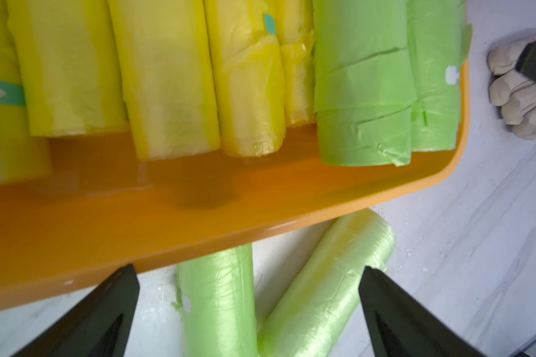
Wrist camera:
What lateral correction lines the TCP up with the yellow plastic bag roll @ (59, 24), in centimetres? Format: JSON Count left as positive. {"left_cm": 9.2}
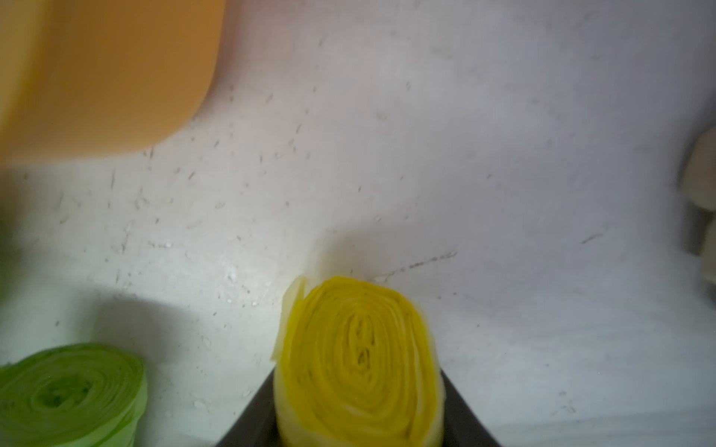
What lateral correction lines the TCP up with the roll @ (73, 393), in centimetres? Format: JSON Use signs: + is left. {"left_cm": 11.7}
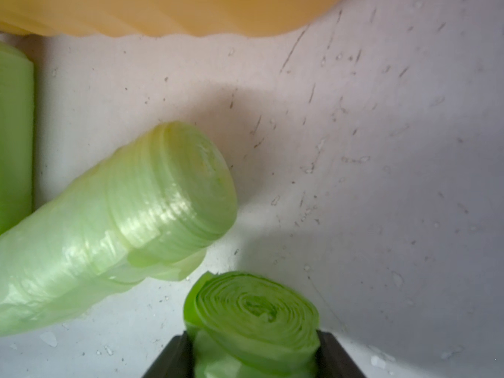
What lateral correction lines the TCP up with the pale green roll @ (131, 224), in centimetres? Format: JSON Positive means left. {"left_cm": 4.1}
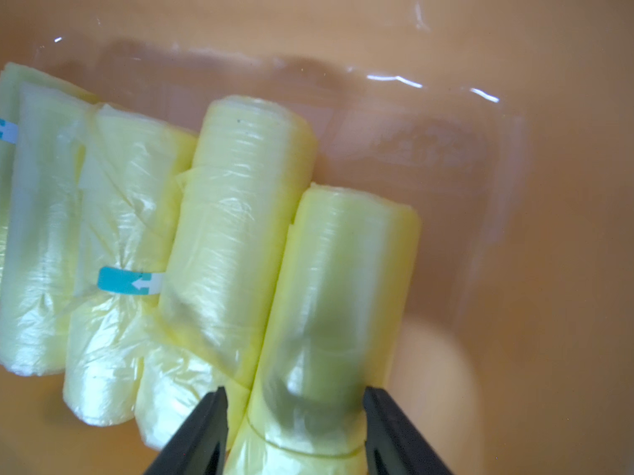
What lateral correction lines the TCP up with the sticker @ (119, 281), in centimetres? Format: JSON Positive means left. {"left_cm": 7.4}
